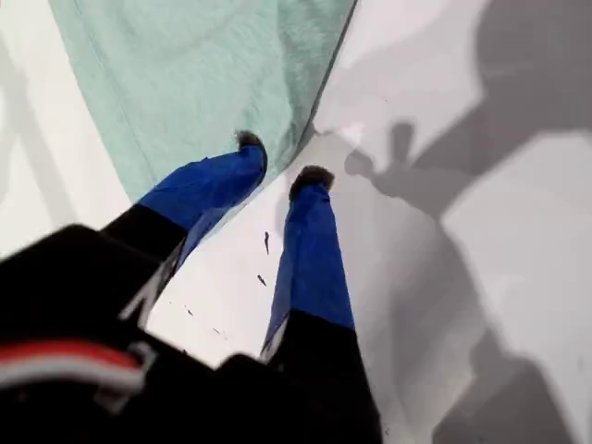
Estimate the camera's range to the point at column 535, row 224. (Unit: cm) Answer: about 15.3 centimetres
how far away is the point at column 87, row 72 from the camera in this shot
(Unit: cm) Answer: about 28.3 centimetres
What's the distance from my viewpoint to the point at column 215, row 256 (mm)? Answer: about 248 millimetres
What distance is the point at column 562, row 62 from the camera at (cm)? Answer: about 14.1 centimetres
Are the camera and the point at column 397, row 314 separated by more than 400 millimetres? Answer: nope
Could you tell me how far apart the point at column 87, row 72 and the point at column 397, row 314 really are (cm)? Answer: about 23.4 centimetres
